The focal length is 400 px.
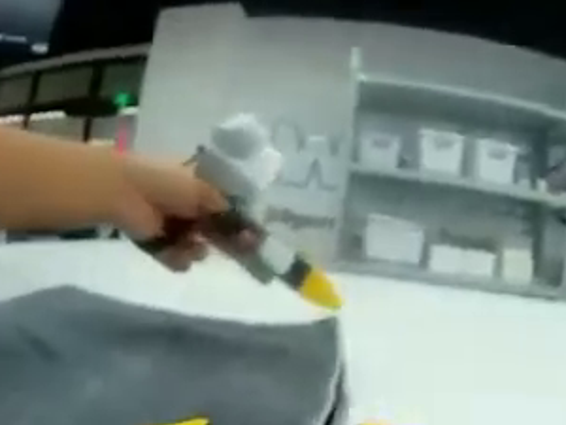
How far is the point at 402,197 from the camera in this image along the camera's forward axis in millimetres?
2935

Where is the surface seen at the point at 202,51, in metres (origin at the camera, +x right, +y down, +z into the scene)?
(-0.631, -1.304, 3.010)

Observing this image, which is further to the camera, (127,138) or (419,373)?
(127,138)

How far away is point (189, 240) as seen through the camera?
37.5 cm

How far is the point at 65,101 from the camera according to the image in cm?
379.1

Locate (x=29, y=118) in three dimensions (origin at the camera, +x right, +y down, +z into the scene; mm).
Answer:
(-2875, -1138, 3836)

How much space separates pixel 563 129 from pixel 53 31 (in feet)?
9.573

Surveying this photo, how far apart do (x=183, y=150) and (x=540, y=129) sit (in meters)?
2.681

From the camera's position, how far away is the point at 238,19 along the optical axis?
302.2cm

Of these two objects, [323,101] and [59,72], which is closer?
[323,101]

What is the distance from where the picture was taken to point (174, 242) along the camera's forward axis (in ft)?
1.219

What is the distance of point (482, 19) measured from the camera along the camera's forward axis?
2.847 metres

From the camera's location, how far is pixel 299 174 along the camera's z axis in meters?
3.028

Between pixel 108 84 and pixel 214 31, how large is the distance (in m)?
1.450

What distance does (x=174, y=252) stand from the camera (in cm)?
37.3

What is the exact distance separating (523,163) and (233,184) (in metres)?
2.990

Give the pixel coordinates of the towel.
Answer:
(91, 386)

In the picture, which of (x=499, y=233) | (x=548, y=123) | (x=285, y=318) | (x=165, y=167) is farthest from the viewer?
(x=499, y=233)
